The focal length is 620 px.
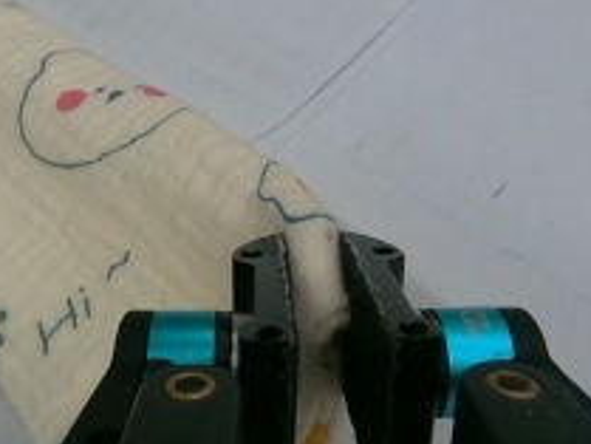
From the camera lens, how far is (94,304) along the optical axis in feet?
0.453

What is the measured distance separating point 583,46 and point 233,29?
10.3cm

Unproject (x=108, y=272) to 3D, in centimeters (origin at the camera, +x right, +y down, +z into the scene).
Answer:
(-4.4, 1.2, 14.0)

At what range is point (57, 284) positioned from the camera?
145 millimetres

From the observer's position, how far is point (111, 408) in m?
0.070

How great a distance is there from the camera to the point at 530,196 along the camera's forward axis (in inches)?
5.91

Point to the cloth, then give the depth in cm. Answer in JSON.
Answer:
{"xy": [1, 193], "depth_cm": 16.5}

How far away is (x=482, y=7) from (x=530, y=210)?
0.071m

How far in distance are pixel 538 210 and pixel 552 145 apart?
1.9 centimetres

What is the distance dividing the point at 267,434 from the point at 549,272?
0.292ft

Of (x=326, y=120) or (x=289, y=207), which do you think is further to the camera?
(x=326, y=120)

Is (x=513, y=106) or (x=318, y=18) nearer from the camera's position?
(x=513, y=106)

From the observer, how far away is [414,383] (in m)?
0.076

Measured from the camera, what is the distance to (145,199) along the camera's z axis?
0.132 meters

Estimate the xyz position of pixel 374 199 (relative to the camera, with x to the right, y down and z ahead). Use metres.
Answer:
(0.020, -0.005, 0.158)

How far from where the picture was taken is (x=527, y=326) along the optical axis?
0.081 meters

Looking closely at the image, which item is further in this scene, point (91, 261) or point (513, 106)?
point (513, 106)

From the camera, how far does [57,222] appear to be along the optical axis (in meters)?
0.152
